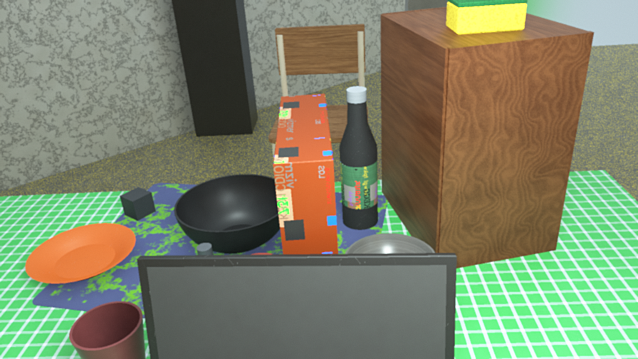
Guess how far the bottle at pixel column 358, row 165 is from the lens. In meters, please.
0.82 m
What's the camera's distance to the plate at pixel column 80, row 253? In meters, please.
0.85 m
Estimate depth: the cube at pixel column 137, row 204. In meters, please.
0.93 m
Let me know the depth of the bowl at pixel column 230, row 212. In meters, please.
0.91 m
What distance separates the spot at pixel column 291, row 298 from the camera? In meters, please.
0.50 m
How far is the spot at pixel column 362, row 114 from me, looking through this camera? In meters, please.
0.80 m
